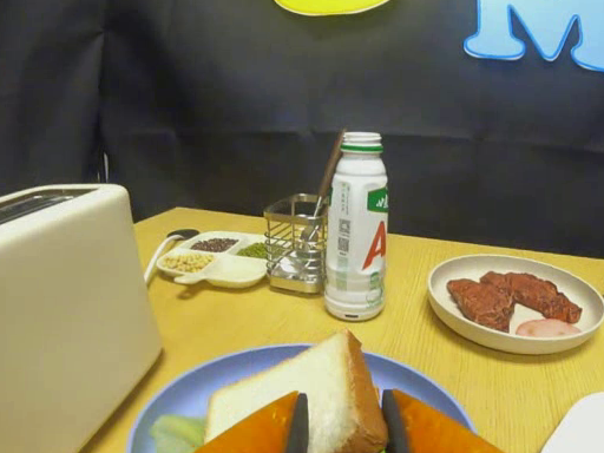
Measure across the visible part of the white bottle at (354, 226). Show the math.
Physical size ≈ 5.9 cm
Opposite edges: (327, 225), (387, 228)
Size in pixels = √((387 − 327)² + (228 − 225)²) = 60 px
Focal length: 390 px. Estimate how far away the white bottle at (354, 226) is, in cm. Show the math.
Depth = focal length × physical size / size in pixels = 390 × 5.9 / 60 = 38.4 cm
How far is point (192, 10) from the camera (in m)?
0.693
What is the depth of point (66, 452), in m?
0.163
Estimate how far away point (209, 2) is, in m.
0.683
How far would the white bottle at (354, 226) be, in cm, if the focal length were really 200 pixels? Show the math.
Depth = focal length × physical size / size in pixels = 200 × 5.9 / 60 = 19.7 cm
